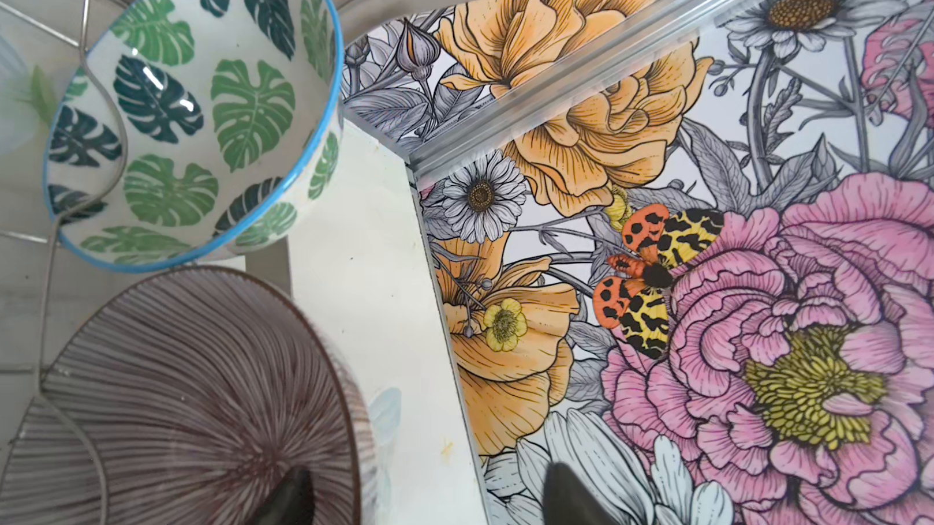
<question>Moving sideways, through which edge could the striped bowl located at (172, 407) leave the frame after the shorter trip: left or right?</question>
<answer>Left</answer>
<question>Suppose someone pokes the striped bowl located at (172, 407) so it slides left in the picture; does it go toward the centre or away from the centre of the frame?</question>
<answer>Away from the centre</answer>
